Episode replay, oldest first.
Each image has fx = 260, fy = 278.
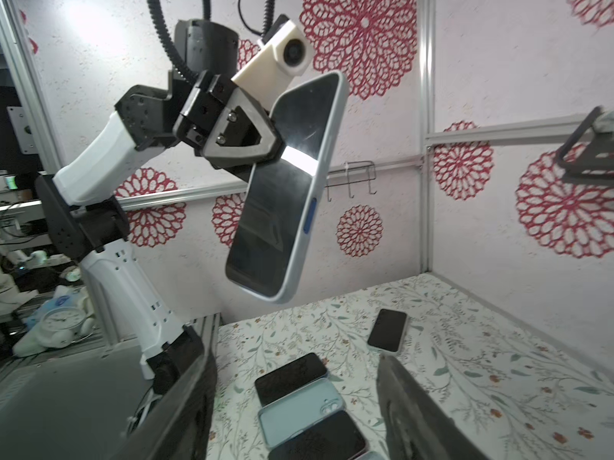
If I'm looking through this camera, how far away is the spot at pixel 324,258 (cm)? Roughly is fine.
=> About 87 centimeters
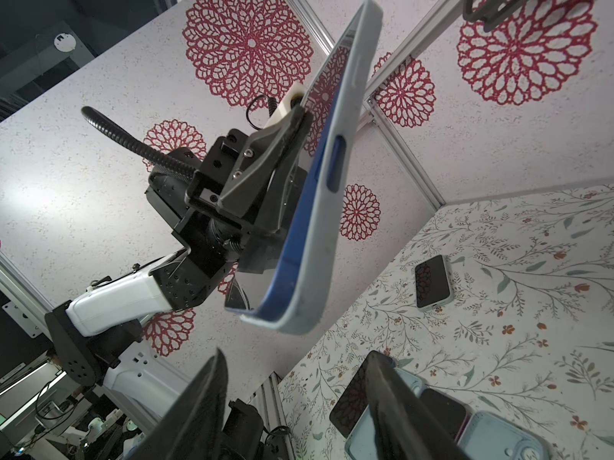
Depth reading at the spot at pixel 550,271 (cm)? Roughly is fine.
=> About 42 centimeters
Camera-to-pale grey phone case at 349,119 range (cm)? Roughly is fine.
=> About 9 centimeters
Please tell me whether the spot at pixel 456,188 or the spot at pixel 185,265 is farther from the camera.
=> The spot at pixel 456,188
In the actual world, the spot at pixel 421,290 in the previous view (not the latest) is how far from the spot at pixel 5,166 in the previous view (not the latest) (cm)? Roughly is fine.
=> About 120 centimeters
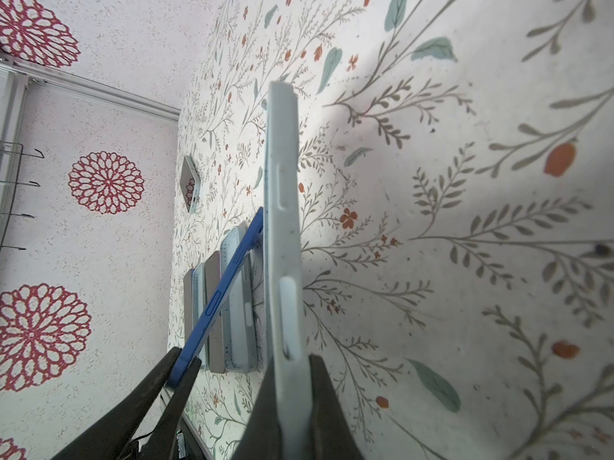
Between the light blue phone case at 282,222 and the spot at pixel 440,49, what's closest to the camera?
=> The light blue phone case at 282,222
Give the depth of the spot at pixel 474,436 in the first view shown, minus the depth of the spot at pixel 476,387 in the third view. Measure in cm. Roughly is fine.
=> 30 centimeters
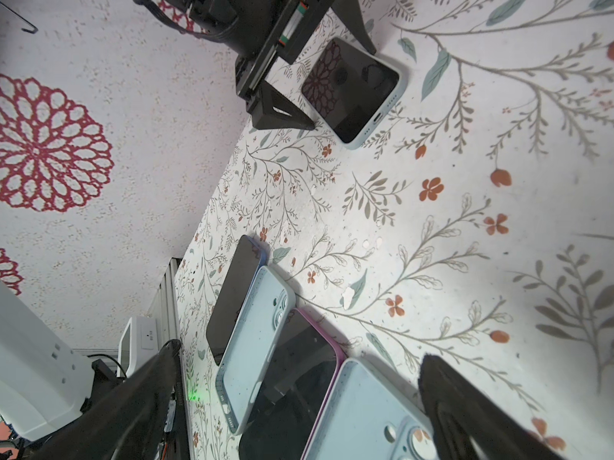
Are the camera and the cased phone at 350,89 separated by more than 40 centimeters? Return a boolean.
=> False
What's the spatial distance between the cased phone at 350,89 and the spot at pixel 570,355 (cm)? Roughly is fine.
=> About 25 centimeters
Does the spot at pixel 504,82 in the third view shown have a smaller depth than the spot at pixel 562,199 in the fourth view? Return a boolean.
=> True
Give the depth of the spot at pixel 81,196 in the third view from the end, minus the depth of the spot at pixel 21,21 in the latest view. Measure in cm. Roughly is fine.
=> 31 centimeters
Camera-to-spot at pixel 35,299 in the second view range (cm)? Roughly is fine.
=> About 61 centimeters
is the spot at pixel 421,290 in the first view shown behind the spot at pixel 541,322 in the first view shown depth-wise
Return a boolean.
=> True
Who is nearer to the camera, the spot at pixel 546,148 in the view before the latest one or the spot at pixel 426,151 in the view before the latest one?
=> The spot at pixel 546,148 in the view before the latest one
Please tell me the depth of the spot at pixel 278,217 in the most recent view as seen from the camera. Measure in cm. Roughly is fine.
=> About 31 centimeters
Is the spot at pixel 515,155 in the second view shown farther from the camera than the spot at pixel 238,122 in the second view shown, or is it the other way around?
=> The spot at pixel 238,122 in the second view shown
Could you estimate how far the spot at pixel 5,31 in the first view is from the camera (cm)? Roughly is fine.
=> About 52 centimeters
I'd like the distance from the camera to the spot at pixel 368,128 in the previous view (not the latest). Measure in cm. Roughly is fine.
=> About 16 centimeters
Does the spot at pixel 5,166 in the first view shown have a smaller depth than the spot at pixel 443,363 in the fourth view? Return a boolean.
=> False
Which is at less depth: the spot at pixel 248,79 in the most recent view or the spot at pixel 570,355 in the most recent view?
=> The spot at pixel 570,355 in the most recent view
